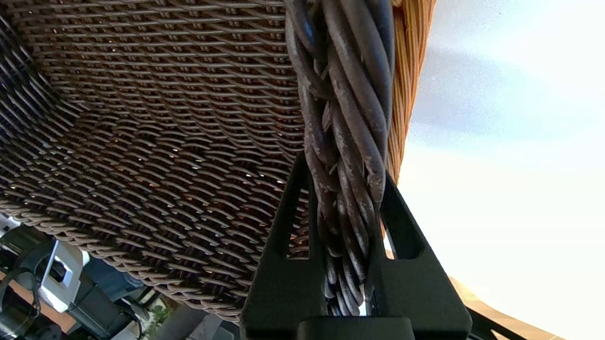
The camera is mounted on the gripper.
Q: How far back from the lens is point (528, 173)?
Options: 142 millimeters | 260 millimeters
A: 260 millimeters
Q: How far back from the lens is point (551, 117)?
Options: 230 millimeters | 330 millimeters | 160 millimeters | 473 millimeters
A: 230 millimeters
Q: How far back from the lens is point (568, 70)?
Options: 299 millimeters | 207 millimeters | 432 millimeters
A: 207 millimeters
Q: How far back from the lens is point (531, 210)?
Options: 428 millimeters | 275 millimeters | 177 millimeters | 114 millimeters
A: 275 millimeters
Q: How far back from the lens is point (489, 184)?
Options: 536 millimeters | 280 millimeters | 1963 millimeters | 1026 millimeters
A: 280 millimeters
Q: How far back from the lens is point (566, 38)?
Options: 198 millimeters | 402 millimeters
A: 198 millimeters
